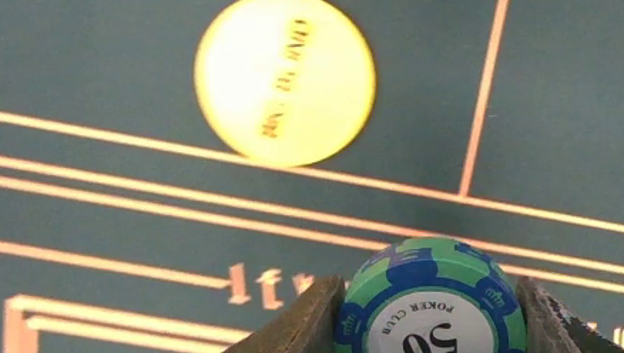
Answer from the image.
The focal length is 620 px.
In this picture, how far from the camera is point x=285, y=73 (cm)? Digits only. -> 18.0
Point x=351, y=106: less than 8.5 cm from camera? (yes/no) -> No.
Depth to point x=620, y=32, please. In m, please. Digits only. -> 0.167
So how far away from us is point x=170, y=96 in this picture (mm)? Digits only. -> 191
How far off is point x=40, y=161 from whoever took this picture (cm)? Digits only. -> 20.1
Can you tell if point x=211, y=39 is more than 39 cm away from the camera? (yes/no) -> No.
